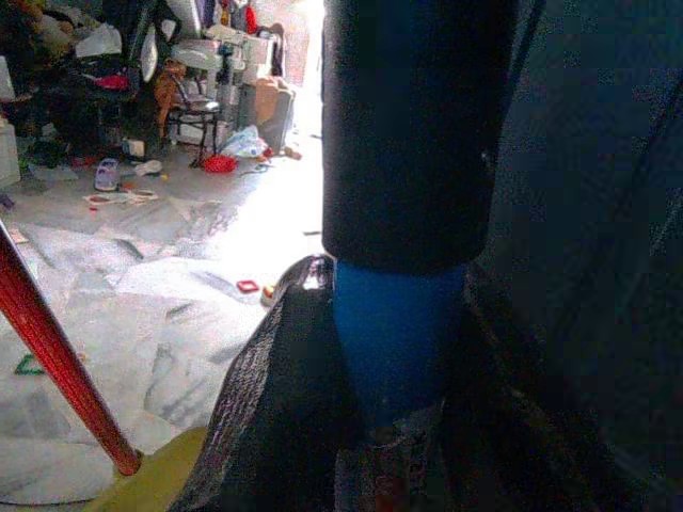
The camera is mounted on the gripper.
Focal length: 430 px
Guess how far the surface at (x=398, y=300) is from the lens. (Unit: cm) About 6.0 centimeters
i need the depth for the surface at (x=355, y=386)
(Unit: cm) About 6.7 centimeters
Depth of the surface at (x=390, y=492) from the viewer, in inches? About 3.0 inches
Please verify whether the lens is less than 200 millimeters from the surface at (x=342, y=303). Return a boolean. True
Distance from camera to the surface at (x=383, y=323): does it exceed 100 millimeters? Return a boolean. False
